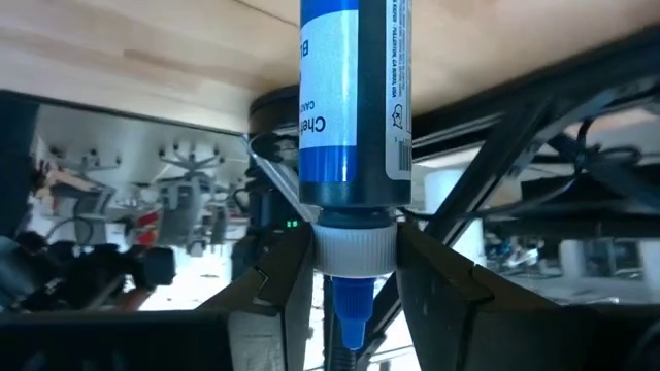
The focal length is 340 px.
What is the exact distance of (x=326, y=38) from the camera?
3.64 inches

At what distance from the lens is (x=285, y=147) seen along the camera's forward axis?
278 mm

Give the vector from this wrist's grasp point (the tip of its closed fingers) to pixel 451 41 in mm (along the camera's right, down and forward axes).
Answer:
(57, -98, 78)

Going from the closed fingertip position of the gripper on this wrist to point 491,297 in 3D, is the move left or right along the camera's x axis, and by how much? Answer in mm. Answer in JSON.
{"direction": "right", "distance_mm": 19}

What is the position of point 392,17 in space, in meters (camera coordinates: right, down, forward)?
(0.017, -0.047, 0.094)

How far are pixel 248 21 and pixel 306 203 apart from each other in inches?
4.62

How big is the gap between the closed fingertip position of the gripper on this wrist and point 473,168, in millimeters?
171

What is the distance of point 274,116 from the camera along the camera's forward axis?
0.800 feet

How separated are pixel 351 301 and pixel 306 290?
2.3 cm

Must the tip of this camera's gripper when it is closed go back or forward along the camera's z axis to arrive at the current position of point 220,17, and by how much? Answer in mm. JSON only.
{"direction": "forward", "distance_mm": 57}

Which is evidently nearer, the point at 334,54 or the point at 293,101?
the point at 334,54

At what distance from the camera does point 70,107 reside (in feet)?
0.90

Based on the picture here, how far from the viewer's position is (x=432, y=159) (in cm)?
37.6

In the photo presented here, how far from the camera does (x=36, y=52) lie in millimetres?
196

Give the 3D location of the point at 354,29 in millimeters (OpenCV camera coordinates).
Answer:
(7, -42, 91)

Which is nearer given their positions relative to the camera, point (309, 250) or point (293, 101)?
point (309, 250)

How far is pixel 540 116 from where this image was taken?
0.21 meters

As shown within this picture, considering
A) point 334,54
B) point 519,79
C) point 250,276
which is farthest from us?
point 519,79

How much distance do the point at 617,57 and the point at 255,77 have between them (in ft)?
0.70

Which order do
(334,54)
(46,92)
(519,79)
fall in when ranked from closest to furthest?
(334,54) < (519,79) < (46,92)

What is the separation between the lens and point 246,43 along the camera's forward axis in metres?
0.19

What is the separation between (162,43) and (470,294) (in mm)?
200

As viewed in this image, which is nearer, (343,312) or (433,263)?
(433,263)

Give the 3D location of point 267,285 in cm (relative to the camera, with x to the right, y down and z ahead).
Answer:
(-1.2, 2.0, 6.6)

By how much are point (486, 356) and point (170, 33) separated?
19.8 centimetres

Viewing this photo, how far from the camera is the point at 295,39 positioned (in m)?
0.18

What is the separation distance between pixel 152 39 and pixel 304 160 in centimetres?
14.3
